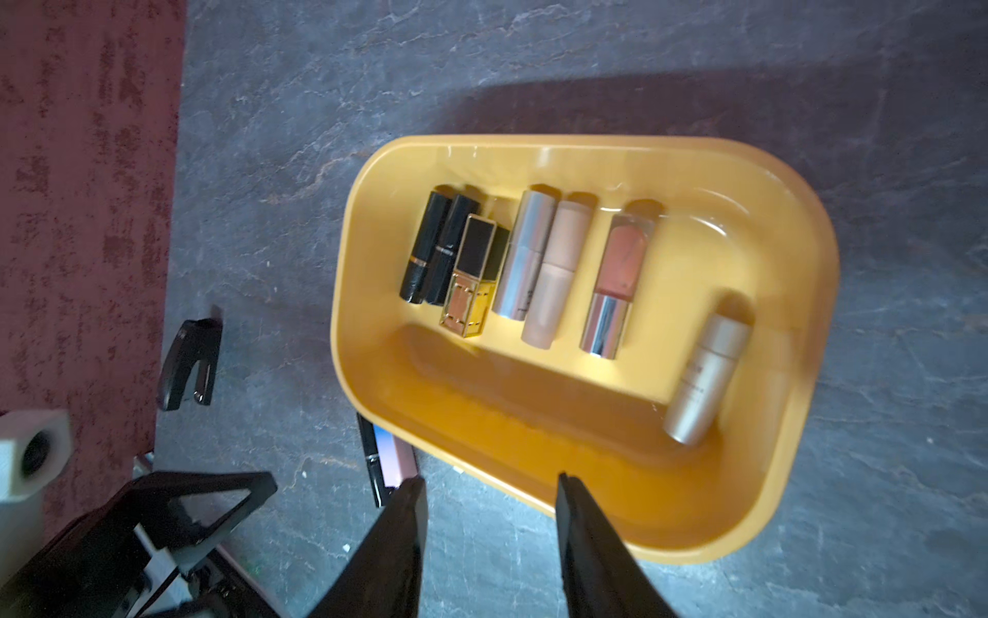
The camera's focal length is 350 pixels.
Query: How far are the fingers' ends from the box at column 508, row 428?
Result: 133 millimetres.
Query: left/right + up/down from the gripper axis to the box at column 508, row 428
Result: Right 12 millimetres and down 81 millimetres.
